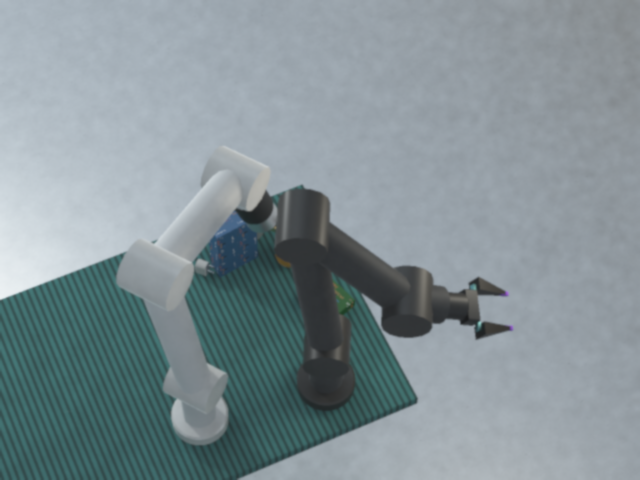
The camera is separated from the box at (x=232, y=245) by 3.33 m.
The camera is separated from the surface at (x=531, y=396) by 4.16 m.
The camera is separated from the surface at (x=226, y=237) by 3.28 m.
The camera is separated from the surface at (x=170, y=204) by 4.46 m.
